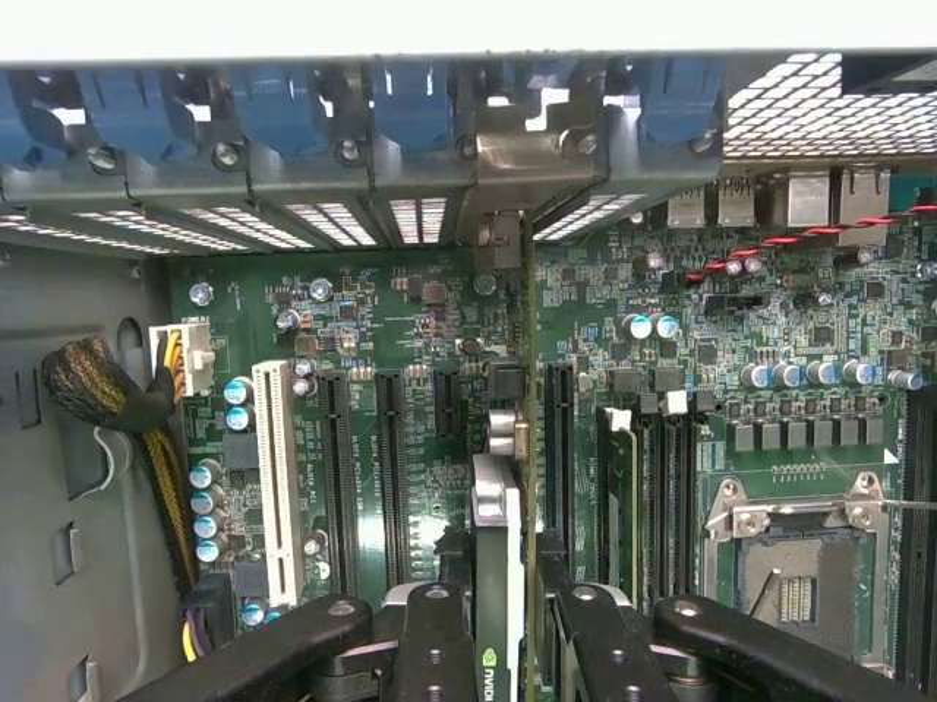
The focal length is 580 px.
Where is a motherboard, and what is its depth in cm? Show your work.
Position in the image: (721, 423)
Opposite edges: (188, 443), (903, 447)
Span in the image = √((903 − 188)² + (447 − 443)²) = 715 px
True span ≈ 27.5 cm
Depth = focal length × true span / span in the image = 580 × 27.5 / 715 = 22.3 cm
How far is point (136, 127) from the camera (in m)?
0.08
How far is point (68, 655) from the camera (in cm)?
15.0
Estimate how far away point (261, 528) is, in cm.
21.2
